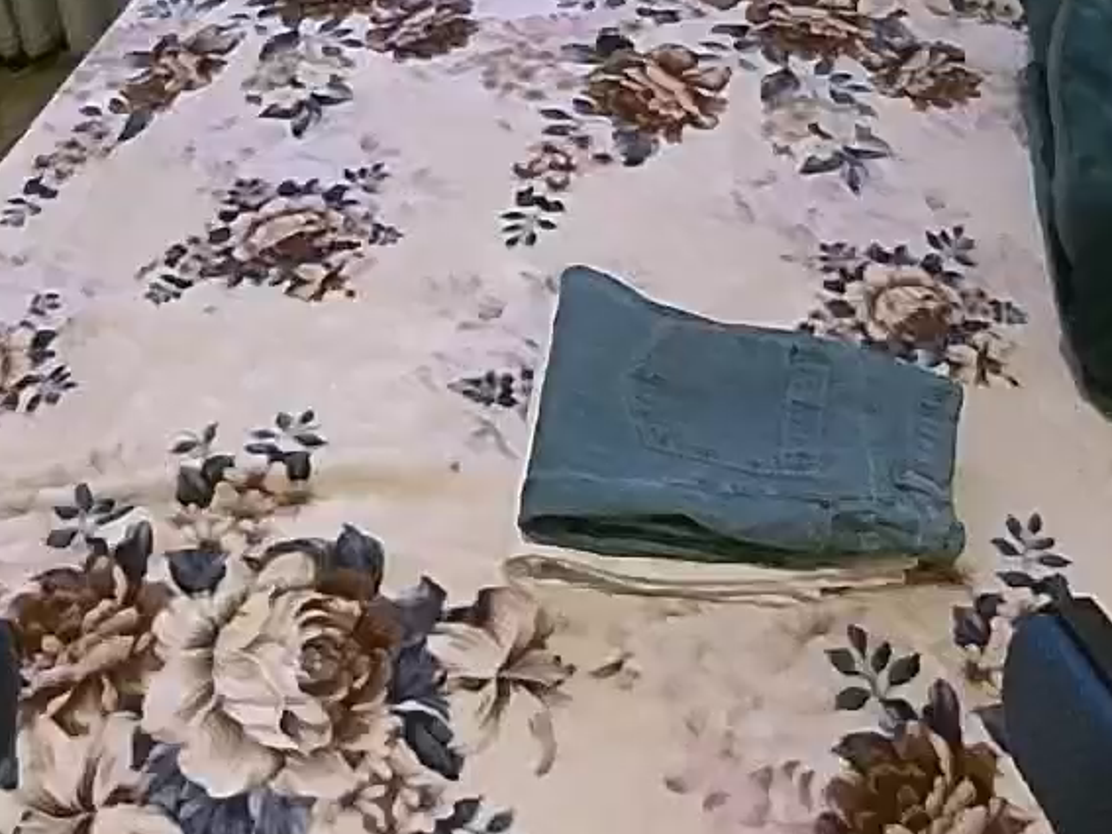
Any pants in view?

yes

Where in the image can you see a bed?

x=299, y=177

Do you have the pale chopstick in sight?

no

